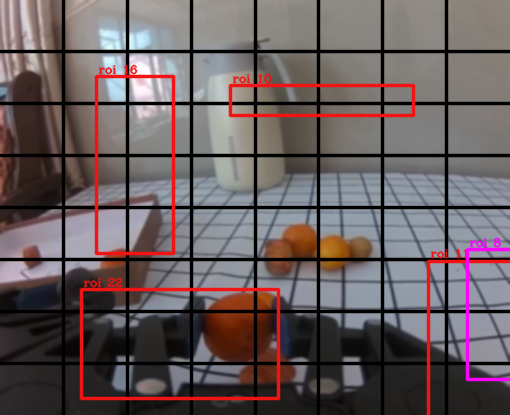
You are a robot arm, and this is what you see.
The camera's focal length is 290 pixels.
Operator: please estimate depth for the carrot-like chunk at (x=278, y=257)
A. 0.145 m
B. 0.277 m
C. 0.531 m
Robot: B. 0.277 m
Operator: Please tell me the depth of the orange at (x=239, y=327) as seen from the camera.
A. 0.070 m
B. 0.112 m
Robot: B. 0.112 m
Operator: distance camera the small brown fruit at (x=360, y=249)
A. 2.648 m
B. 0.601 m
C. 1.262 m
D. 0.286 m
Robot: D. 0.286 m
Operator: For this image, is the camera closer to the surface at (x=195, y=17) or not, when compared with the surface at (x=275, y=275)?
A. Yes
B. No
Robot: B. No
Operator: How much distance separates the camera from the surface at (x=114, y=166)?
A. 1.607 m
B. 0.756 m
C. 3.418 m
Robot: B. 0.756 m
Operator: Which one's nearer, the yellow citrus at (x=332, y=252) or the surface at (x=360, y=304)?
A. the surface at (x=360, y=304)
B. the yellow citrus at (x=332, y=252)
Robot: A. the surface at (x=360, y=304)
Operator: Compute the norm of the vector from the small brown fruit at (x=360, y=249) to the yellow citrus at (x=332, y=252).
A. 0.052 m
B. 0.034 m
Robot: B. 0.034 m
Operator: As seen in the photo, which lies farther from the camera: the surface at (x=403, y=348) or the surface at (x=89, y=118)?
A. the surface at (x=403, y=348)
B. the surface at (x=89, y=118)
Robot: B. the surface at (x=89, y=118)
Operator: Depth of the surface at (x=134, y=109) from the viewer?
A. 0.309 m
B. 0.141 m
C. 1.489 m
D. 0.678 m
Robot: D. 0.678 m
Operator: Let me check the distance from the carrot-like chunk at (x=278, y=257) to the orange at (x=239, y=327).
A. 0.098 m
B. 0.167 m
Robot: B. 0.167 m
